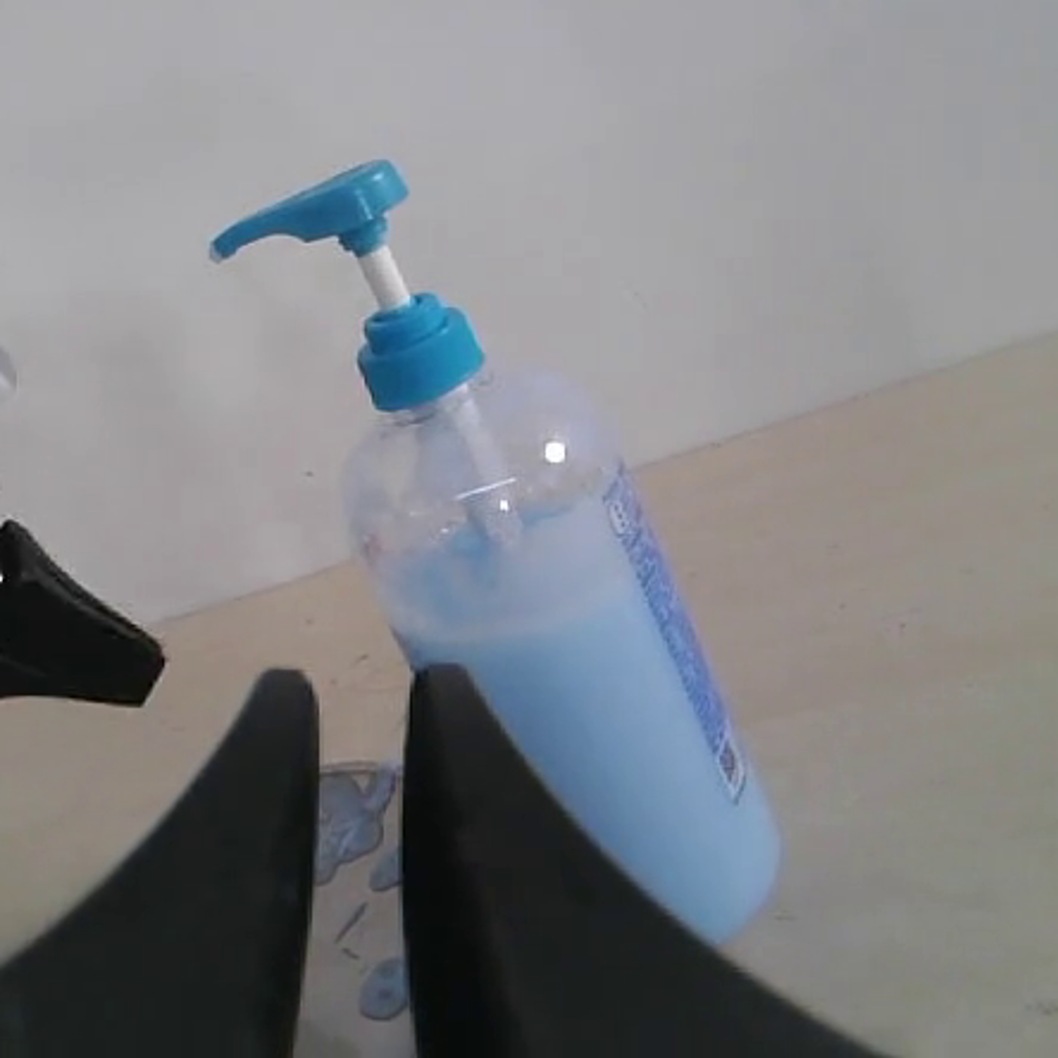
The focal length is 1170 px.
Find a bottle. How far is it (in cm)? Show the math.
Location: (501, 532)
Endpoints: (392, 623), (639, 506)
Size in pixels = sqrt((639 - 392)**2 + (623 - 506)**2) = 273 px
Actual size ~ 8.0 cm
Depth = focal length * actual size / size in pixels = 1170 * 8.0 / 273 = 34.3 cm
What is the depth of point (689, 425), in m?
0.678
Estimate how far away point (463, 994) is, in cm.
7.7
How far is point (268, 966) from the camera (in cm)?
7.0
